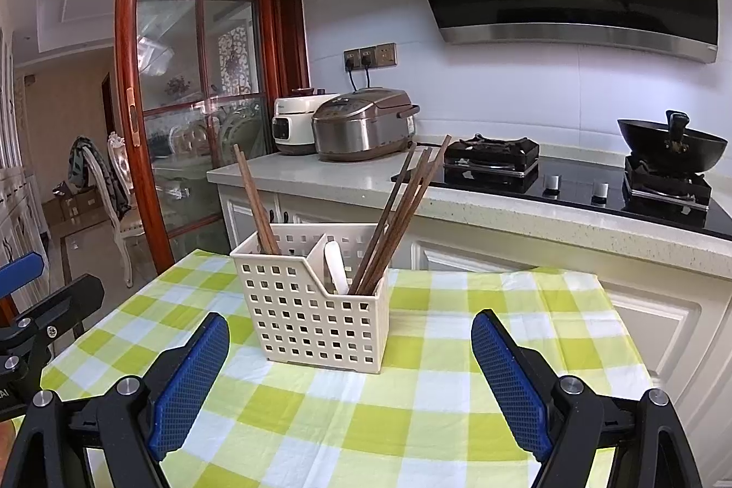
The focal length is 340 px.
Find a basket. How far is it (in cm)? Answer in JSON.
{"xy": [305, 324], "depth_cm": 33.7}
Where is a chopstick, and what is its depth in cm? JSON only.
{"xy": [265, 234], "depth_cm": 37.4}
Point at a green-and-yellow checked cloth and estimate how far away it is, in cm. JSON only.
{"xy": [298, 469], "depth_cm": 23.8}
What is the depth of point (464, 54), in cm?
100.4
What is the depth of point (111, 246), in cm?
291.1
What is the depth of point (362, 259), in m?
0.351
